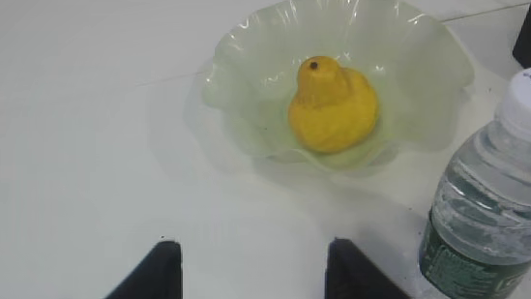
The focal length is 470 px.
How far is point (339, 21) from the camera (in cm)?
47.2
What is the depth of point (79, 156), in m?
0.450
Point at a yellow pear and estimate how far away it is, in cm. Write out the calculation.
Position in the image: (331, 106)
Edge pixels: (322, 153), (345, 68)
Apparent size = sqrt((345 - 322)**2 + (153 - 68)**2) = 88 px
True size ~ 7.1 cm
Depth = focal length * true size / apparent size = 470 * 7.1 / 88 = 37.9 cm
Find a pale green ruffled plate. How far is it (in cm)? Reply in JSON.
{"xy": [253, 40], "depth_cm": 45.8}
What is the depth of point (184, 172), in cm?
42.2
